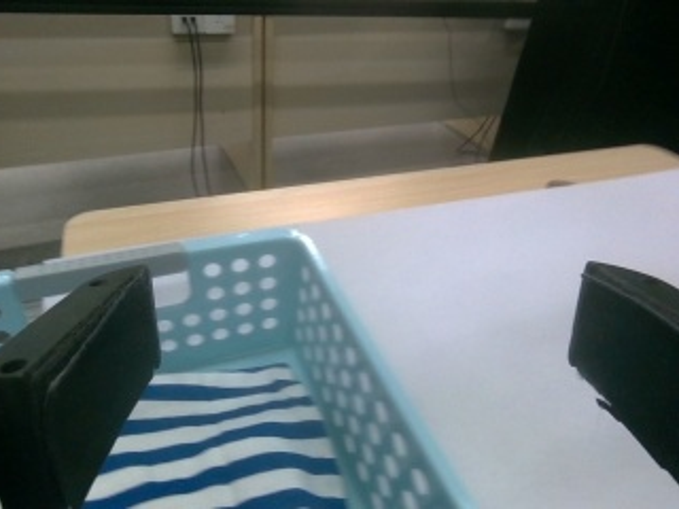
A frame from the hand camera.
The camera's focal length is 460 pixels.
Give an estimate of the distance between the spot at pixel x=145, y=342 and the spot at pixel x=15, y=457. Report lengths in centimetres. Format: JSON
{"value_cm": 3.4}
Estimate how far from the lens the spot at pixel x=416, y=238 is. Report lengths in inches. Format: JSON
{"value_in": 16.2}
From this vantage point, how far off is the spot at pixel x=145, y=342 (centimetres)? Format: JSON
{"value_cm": 9.1}
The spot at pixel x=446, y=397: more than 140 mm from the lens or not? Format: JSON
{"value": true}
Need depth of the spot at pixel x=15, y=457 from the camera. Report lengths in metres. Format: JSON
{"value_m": 0.058}
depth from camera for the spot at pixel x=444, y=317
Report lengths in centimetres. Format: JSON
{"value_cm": 33.5}
